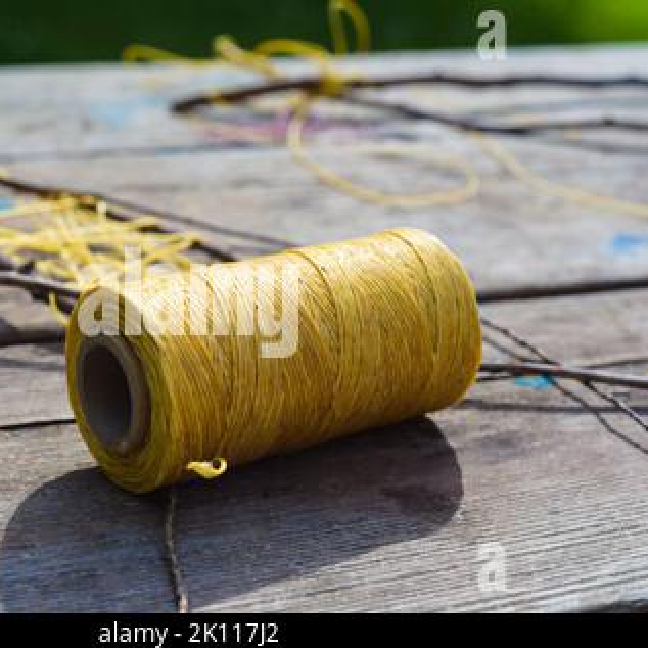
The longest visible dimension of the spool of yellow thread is 94 millimetres.
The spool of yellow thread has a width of 44 millimetres.
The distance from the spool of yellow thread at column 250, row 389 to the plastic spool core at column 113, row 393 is 37 millimetres.
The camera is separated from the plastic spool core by 438 millimetres.
